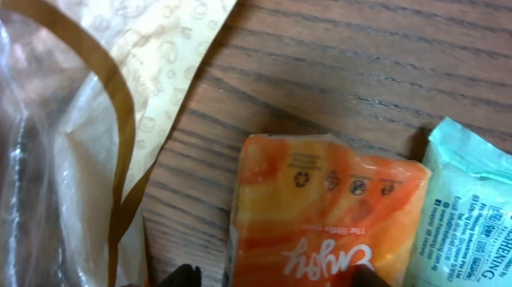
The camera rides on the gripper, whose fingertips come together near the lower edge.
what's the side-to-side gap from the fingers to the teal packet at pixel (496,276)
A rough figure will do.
Right: 6 cm.
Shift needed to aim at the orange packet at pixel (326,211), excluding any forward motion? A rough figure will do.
Right: 1 cm, up: 3 cm.
